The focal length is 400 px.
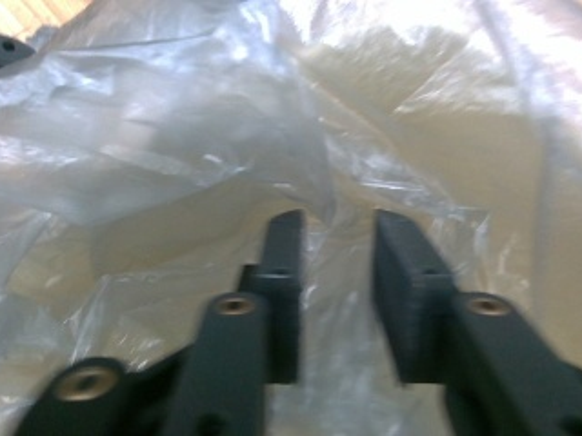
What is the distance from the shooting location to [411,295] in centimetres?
7.5

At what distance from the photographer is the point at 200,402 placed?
0.166 feet

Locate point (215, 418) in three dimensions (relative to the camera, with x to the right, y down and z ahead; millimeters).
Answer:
(-9, 25, 49)

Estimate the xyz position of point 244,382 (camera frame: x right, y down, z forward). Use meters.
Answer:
(-0.006, 0.022, 0.054)

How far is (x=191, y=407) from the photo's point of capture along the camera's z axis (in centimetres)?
5.0

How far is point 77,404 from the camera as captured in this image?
0.053 meters

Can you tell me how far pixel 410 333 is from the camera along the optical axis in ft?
0.250

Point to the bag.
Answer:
[339, 209]

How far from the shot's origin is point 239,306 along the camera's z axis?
0.070 metres

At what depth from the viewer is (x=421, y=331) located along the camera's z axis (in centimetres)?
7.5

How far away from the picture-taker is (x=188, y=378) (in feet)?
0.177
